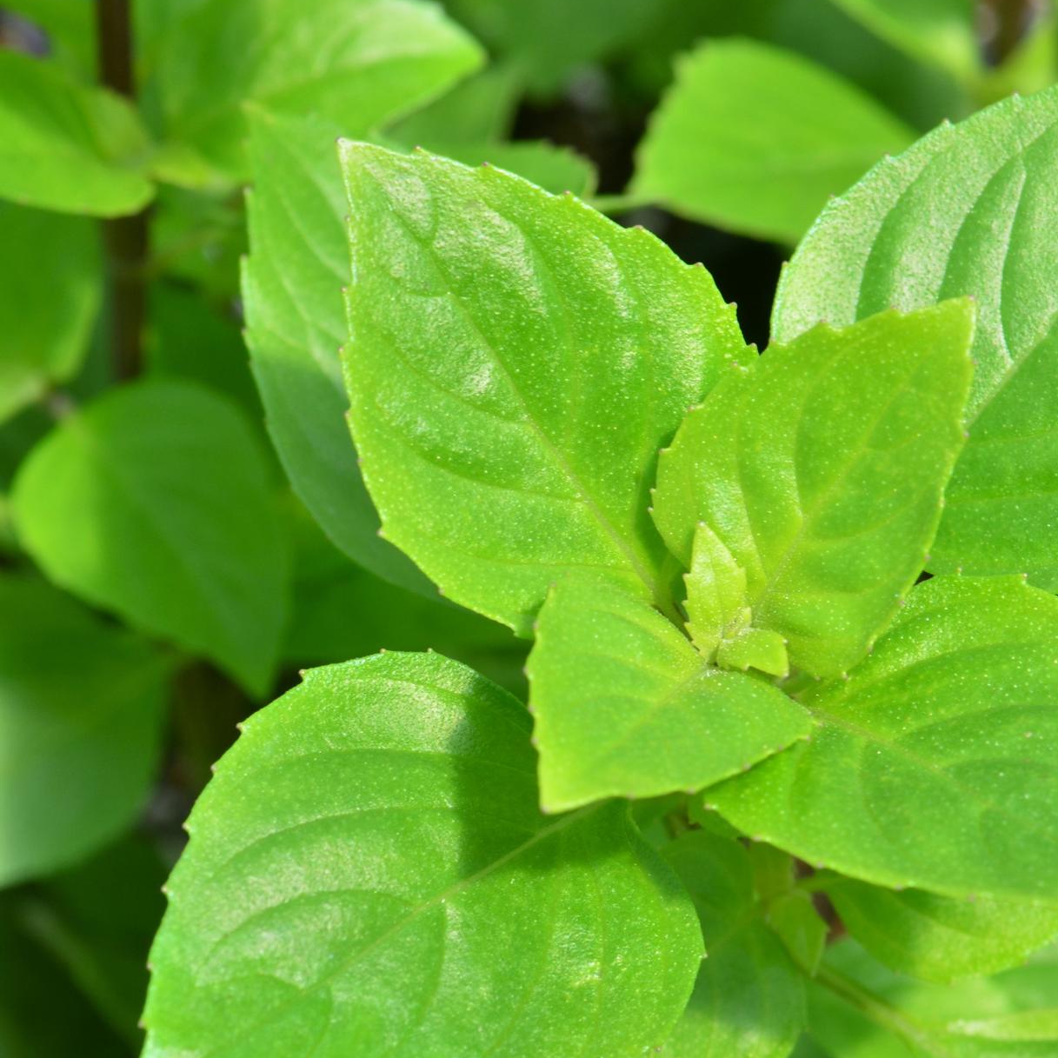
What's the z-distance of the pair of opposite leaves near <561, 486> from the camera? About 14.4 cm
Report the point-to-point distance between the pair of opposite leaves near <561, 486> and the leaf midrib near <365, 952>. About 3.3 cm
